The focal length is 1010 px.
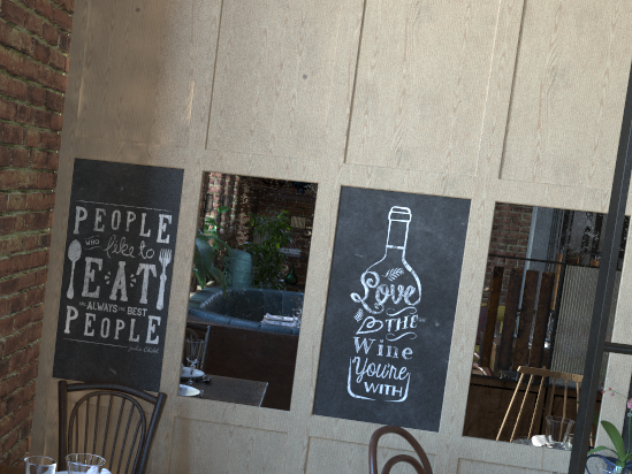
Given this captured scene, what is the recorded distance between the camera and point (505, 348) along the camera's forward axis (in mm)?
3408

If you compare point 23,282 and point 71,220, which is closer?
point 23,282

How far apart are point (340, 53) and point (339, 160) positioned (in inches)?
13.5

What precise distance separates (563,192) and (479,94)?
1.33ft

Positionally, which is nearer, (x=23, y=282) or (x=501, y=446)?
(x=23, y=282)

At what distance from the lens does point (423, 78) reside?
3.37 metres

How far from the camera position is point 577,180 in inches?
133

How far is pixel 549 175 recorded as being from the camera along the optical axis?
11.1 ft

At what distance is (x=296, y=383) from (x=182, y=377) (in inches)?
15.1

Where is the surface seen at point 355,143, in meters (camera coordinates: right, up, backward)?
(0.12, 0.30, -3.38)

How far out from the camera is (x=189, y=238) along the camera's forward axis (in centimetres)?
339

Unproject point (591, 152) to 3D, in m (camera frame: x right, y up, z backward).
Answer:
(0.84, 0.26, -3.38)

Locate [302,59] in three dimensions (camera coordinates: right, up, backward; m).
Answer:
(-0.05, 0.58, -3.37)

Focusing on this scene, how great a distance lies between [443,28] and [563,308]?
0.97 meters

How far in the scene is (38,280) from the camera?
3.29 metres

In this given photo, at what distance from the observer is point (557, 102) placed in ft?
11.1

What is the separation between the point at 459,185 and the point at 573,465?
1.80 metres

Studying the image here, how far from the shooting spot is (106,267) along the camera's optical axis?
3.40 m

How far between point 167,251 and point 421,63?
1.02 m

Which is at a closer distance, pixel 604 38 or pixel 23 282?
pixel 23 282

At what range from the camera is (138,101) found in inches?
133
